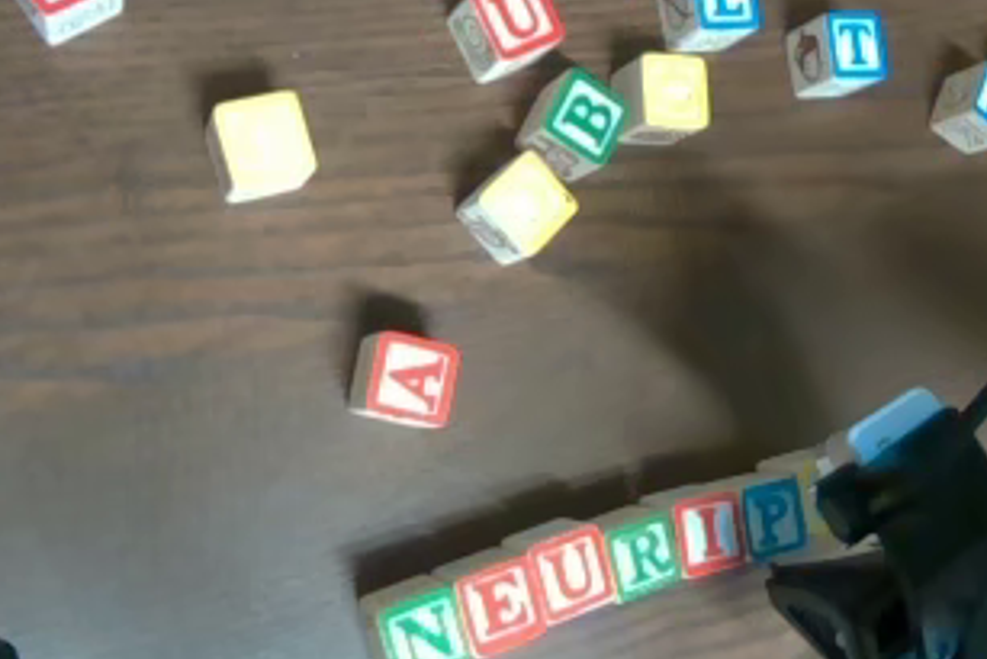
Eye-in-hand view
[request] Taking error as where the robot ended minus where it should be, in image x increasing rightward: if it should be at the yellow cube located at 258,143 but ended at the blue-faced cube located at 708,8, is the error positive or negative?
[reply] positive
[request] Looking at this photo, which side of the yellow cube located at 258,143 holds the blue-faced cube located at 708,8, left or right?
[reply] right
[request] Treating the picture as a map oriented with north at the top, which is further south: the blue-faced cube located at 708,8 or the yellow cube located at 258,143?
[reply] the yellow cube
